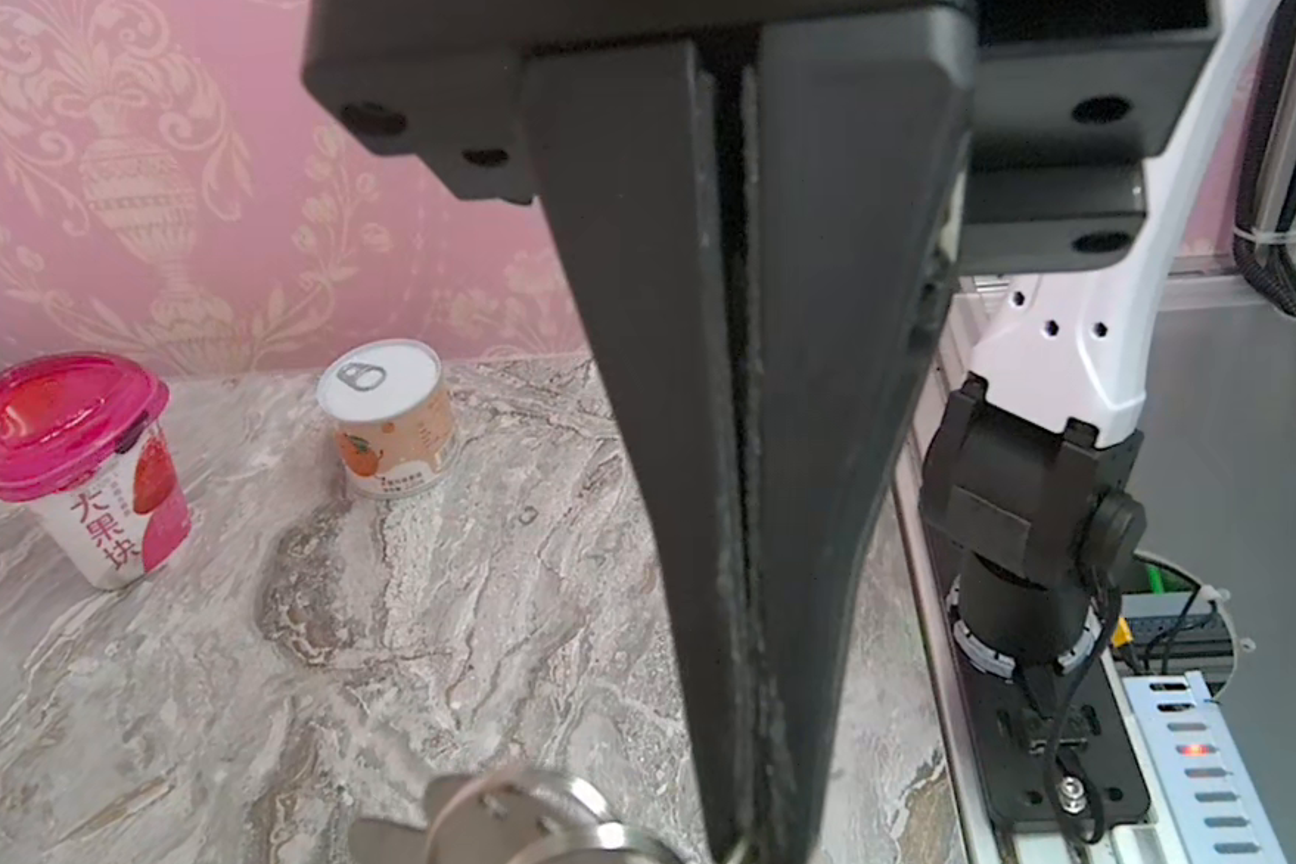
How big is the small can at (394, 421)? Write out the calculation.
Real size: about 9.2 cm
Opposite edges: (365, 343), (418, 487)
Size in the image = sqrt((418 - 365)^2 + (487 - 343)^2) = 153 px
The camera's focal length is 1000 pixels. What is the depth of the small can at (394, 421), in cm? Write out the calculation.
Distance = focal length * real size / size in the image = 1000 * 9.2 / 153 = 60.1 cm
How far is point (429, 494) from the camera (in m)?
0.625
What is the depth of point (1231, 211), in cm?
71.9
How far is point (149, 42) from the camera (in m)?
0.663
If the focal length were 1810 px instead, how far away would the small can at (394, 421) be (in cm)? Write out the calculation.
Distance = focal length * real size / size in the image = 1810 * 9.2 / 153 = 108.8 cm
